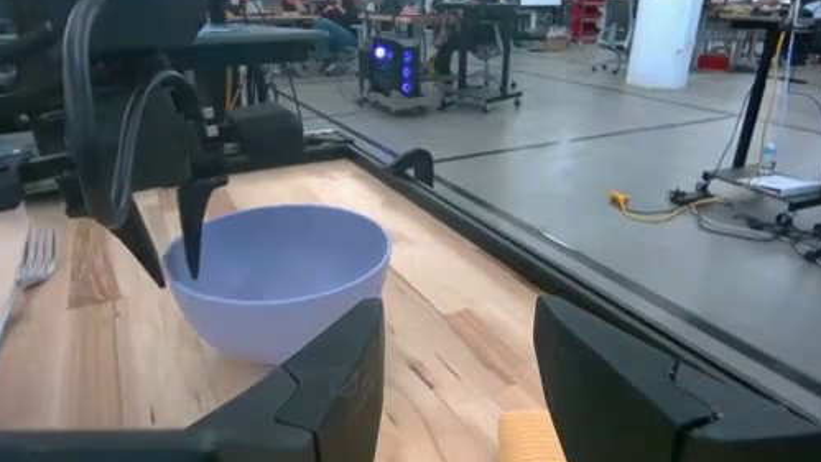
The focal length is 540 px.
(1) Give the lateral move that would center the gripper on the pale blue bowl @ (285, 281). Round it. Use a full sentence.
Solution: Taken left-right from the claw, the pale blue bowl @ (285, 281) is located 0.11 meters to the left.
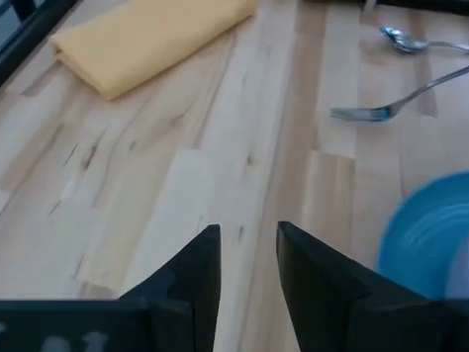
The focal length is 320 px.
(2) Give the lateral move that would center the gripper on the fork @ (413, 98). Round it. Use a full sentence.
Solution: Taken left-right from the claw, the fork @ (413, 98) is located 0.21 meters to the right.
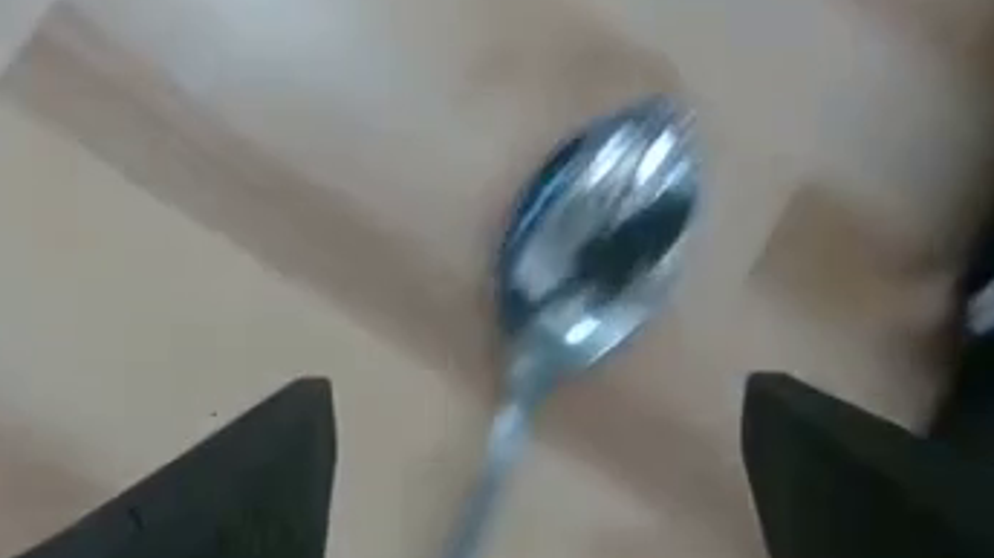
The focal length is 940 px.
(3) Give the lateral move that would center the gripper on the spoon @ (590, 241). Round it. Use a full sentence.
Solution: Taken left-right from the claw, the spoon @ (590, 241) is located 0.02 meters to the right.
